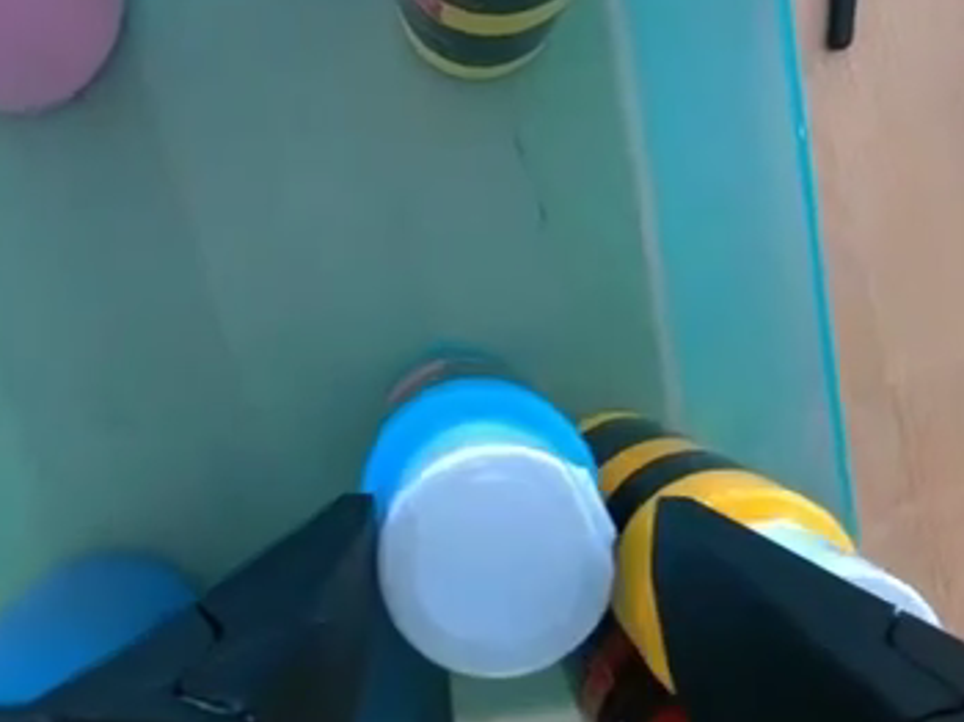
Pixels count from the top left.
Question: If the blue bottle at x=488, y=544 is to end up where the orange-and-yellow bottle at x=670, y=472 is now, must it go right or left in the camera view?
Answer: Right

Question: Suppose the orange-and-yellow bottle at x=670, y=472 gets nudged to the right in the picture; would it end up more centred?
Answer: No

